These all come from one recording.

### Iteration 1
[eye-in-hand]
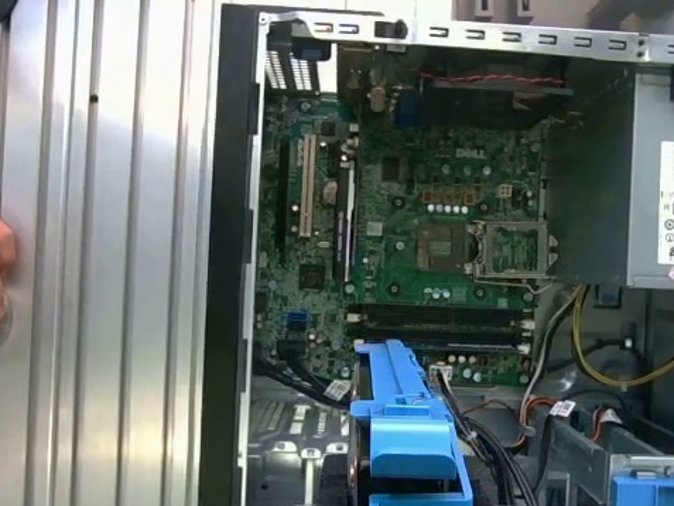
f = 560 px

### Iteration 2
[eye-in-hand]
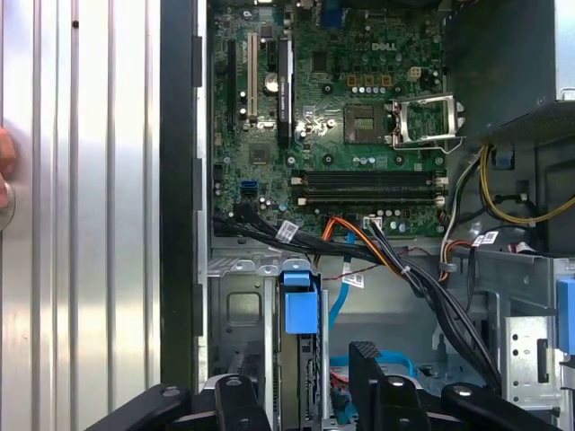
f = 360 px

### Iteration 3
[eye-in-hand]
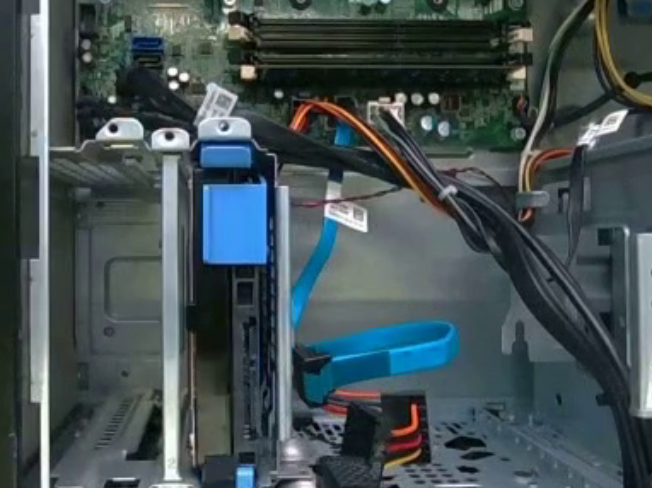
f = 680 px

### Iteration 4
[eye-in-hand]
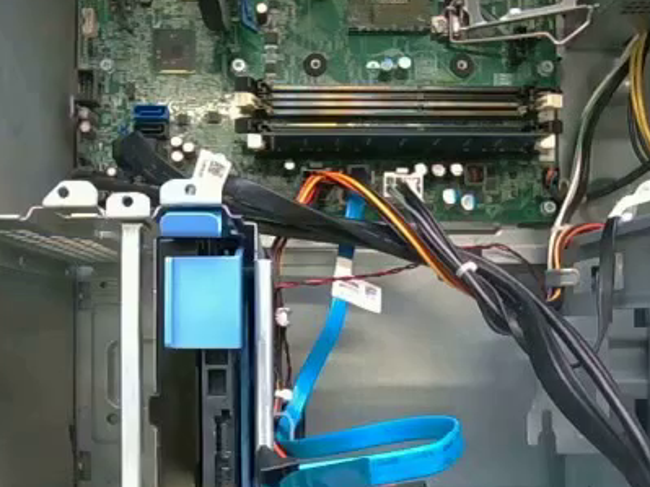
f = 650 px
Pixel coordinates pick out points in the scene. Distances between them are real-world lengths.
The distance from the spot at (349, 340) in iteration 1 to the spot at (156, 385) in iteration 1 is 7 inches.
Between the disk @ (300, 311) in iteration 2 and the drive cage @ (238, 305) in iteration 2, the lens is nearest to the disk.
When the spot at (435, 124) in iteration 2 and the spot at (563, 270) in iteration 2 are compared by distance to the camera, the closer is the spot at (563, 270) in iteration 2.
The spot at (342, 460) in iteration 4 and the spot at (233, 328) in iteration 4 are 2 inches apart.
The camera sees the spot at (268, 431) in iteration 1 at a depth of 15 inches.
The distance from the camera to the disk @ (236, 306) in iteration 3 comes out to 9 inches.
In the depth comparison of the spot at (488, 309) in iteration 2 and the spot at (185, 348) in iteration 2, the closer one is the spot at (185, 348) in iteration 2.
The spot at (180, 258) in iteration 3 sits 9 inches from the camera.
